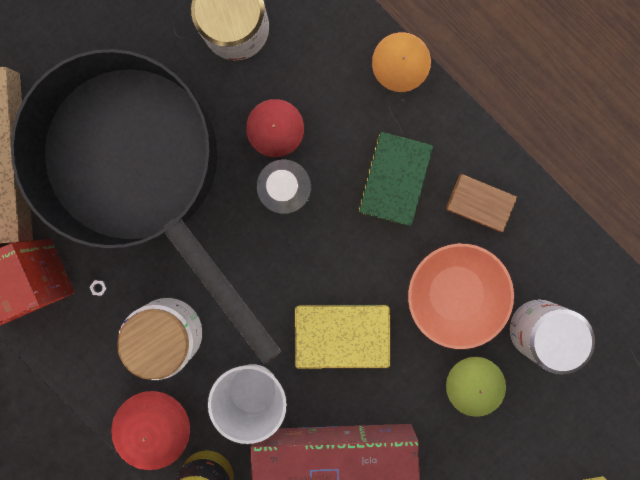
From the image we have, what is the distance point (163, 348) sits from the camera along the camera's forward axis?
1.084m

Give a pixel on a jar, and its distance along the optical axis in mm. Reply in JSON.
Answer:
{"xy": [159, 338], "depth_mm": 1084}

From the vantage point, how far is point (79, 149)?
1188 millimetres

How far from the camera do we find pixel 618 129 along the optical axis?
2.119 m

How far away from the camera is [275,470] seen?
3.648 ft

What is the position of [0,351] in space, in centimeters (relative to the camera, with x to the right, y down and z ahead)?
(-61.3, 21.4, 205.6)

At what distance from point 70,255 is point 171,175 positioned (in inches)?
5.69

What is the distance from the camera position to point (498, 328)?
3.801 feet

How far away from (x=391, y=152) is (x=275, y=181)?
19.0cm

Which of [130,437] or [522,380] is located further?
[522,380]

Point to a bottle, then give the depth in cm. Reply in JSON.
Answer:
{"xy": [284, 186], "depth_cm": 102.3}

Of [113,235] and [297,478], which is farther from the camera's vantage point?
[113,235]

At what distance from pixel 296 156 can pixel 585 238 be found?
33.5 centimetres

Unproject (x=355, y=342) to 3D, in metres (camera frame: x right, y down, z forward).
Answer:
(0.039, 0.112, 1.172)

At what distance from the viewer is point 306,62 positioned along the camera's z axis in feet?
3.902

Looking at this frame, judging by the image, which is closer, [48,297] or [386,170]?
[48,297]

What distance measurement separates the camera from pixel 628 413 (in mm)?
1201

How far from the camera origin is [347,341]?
117.2cm

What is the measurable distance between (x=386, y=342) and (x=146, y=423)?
272mm
